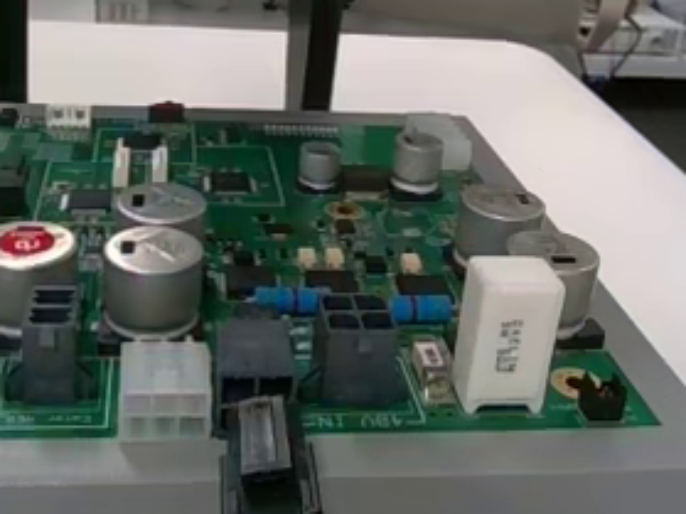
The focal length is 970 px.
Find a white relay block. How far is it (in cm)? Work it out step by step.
Pixel: (507, 328)
Endpoints: (497, 404), (520, 258)
Size in pixels = √((520 − 497)² + (404 − 258)²) = 148 px
True size ≈ 2.5 cm
Depth = focal length × true size ÷ size in pixels = 970 × 2.5 ÷ 148 = 16.4 cm
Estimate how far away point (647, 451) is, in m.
0.157
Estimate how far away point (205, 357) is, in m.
0.159
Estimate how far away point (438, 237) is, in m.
0.221
